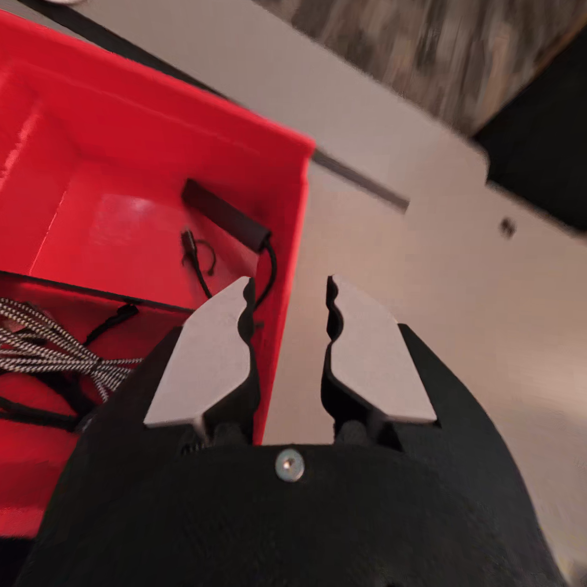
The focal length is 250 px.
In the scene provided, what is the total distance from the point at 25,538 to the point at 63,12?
0.466 meters

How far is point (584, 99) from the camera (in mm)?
410

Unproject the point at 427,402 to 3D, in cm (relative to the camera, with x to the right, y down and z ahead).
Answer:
(3.6, 2.9, 6.6)

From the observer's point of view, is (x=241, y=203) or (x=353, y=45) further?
(x=353, y=45)

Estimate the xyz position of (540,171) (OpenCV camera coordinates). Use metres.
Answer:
(0.514, -0.255, 0.514)

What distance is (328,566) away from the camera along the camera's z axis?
3.8 centimetres

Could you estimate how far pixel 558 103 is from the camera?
0.421m

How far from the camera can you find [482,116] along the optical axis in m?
1.569

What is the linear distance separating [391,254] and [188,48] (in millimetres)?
342

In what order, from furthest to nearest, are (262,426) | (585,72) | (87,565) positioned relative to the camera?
(585,72)
(262,426)
(87,565)

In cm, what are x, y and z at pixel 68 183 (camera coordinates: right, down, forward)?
(-20.5, -10.0, 22.5)

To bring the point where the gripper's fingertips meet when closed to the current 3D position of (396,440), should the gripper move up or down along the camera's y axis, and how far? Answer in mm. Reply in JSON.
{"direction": "down", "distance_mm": 42}

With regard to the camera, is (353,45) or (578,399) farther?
(353,45)

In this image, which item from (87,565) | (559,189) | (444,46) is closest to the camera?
(87,565)

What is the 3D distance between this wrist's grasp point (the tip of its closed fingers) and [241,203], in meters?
0.161

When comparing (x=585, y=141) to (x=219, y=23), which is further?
(x=585, y=141)

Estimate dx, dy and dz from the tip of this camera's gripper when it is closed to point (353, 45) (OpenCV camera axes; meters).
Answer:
(0.333, -1.369, 1.221)

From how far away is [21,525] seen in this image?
0.147 meters

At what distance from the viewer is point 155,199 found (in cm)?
24.4

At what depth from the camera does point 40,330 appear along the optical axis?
0.173 m

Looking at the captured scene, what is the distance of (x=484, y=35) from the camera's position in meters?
1.738

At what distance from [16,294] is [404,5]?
2438 mm

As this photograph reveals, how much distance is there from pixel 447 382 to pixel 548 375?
0.501 m

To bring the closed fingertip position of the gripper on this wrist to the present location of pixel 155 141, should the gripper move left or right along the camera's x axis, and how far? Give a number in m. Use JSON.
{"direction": "left", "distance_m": 0.115}

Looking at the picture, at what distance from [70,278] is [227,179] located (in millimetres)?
163

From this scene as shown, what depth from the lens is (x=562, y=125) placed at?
44.5 centimetres
